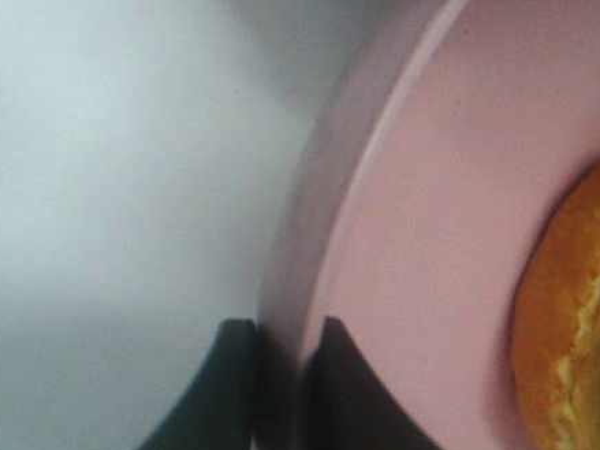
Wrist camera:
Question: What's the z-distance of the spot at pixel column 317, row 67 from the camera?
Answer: 24.1 cm from the camera.

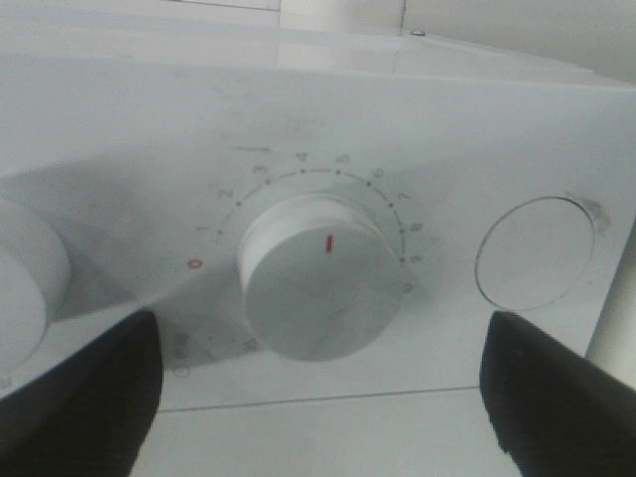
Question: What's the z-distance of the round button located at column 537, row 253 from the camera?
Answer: 13.7 cm from the camera.

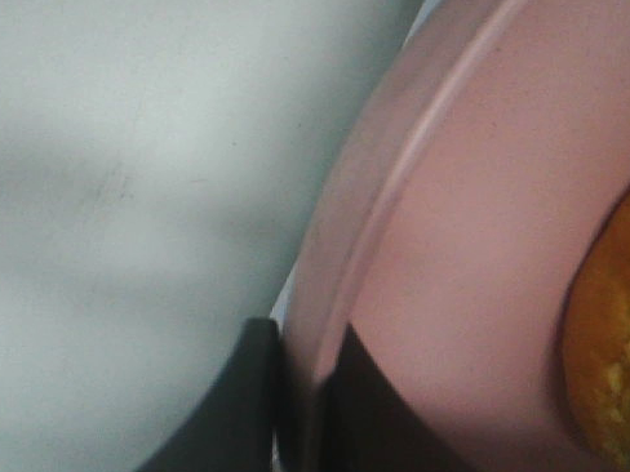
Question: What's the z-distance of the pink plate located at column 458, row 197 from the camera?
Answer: 12.0 cm from the camera.

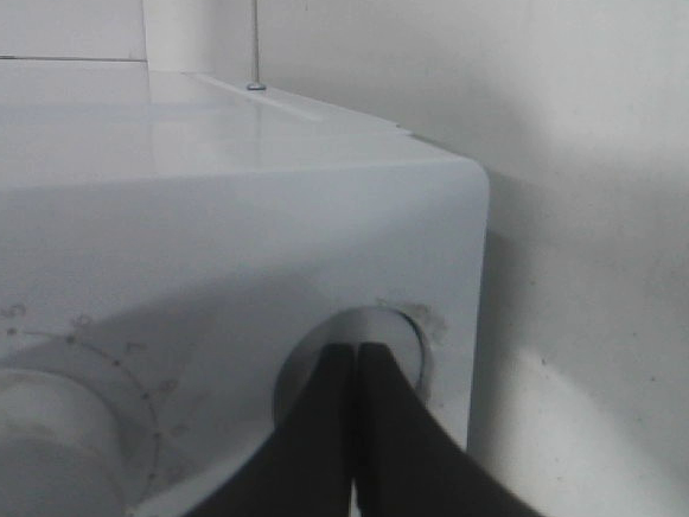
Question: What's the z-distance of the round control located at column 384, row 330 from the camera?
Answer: 11.9 cm from the camera.

